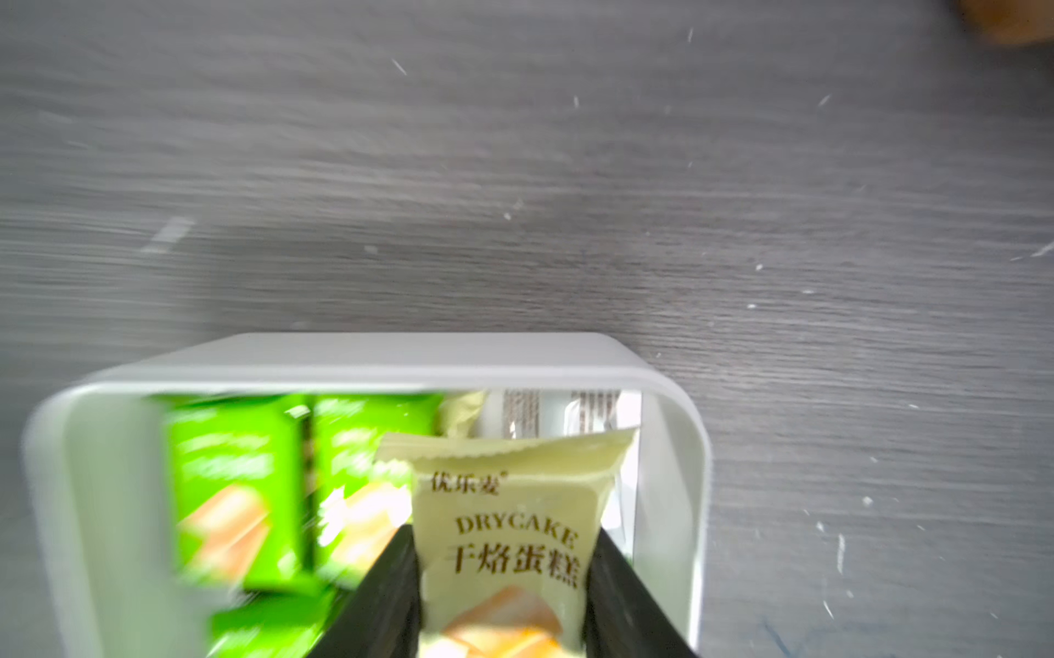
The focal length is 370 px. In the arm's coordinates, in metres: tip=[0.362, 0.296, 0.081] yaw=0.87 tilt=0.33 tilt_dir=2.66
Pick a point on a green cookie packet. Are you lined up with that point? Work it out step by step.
Green cookie packet: at (364, 489)
Going straight down, the gripper lands at: (515, 541)
Error right in the picture: about -0.054 m
Error up in the picture: about -0.005 m (measured parallel to the ground, though from here the point appears above the landing spot)
Picture right, in the arm's axes = (cos(yaw), sin(yaw)) = (cos(0.87), sin(0.87)) = (0.645, 0.764)
Picture up, in the arm's axes = (-sin(yaw), cos(yaw)) = (-0.764, 0.645)
Move = error right * picture right + error up * picture up = -0.054 * (0.645, 0.764) + (-0.005) * (-0.764, 0.645) = (-0.031, -0.044) m
Target = tip + move = (0.362, 0.296) + (-0.031, -0.044) = (0.331, 0.252) m
Length of the move = sqrt((-0.031)^2 + (-0.044)^2) = 0.054 m
Lined up (within 0.02 m)? 0.054 >= 0.02, so no
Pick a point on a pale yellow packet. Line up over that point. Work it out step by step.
Pale yellow packet: at (510, 501)
Going straight down, the gripper lands at: (515, 541)
Error right in the picture: about 0.001 m
Error up in the picture: about 0.024 m
Picture right, in the arm's axes = (cos(yaw), sin(yaw)) = (cos(0.87), sin(0.87)) = (0.645, 0.764)
Picture up, in the arm's axes = (-sin(yaw), cos(yaw)) = (-0.764, 0.645)
Move = error right * picture right + error up * picture up = 0.001 * (0.645, 0.764) + 0.024 * (-0.764, 0.645) = (-0.018, 0.016) m
Target = tip + move = (0.362, 0.296) + (-0.018, 0.016) = (0.344, 0.312) m
Length of the move = sqrt((-0.018)^2 + 0.016^2) = 0.024 m
Lined up before the move (within 0.02 m)? 0.024 >= 0.02, so no
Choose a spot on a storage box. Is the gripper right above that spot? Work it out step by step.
Storage box: at (129, 613)
Going straight down, the gripper lands at: (515, 541)
Error right in the picture: about -0.119 m
Error up in the picture: about -0.034 m
Picture right, in the arm's axes = (cos(yaw), sin(yaw)) = (cos(0.87), sin(0.87)) = (0.645, 0.764)
Picture up, in the arm's axes = (-sin(yaw), cos(yaw)) = (-0.764, 0.645)
Move = error right * picture right + error up * picture up = -0.119 * (0.645, 0.764) + (-0.034) * (-0.764, 0.645) = (-0.051, -0.113) m
Target = tip + move = (0.362, 0.296) + (-0.051, -0.113) = (0.311, 0.183) m
Length of the move = sqrt((-0.051)^2 + (-0.113)^2) = 0.124 m
Lined up (within 0.02 m)? 0.124 >= 0.02, so no
